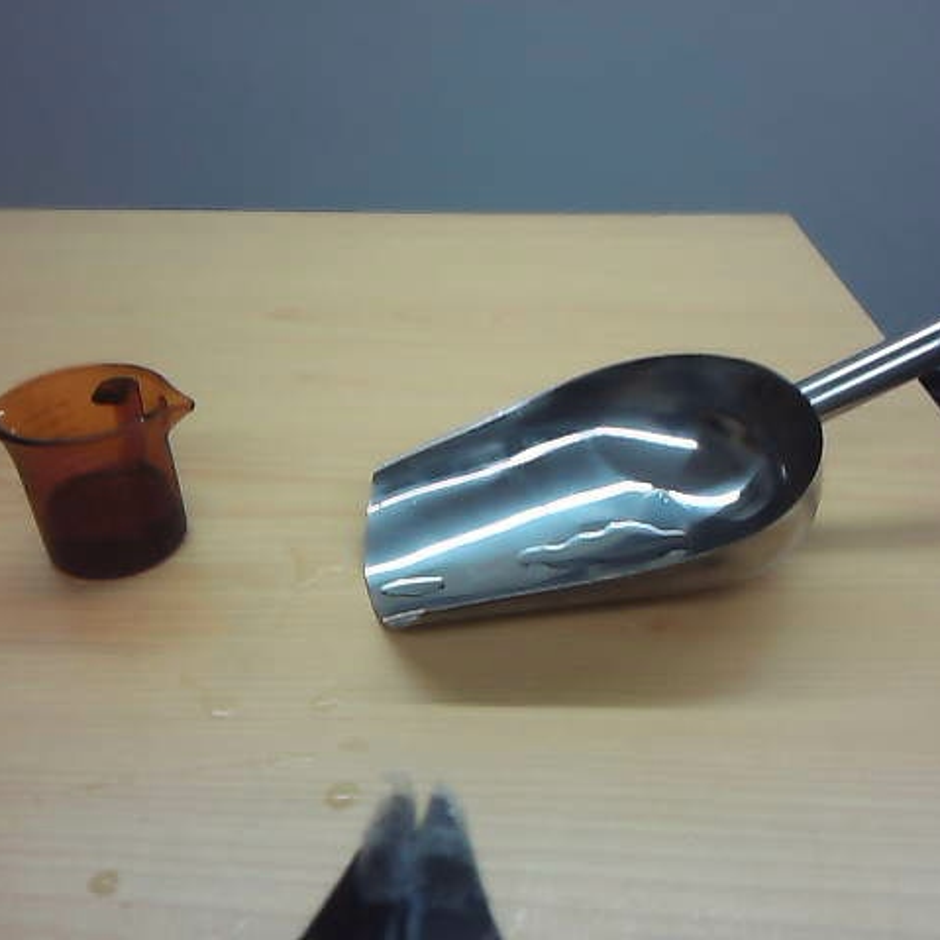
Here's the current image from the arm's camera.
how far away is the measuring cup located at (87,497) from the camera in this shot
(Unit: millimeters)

about 311 mm

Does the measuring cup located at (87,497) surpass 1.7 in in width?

yep

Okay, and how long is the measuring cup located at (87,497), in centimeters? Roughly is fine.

about 8 cm

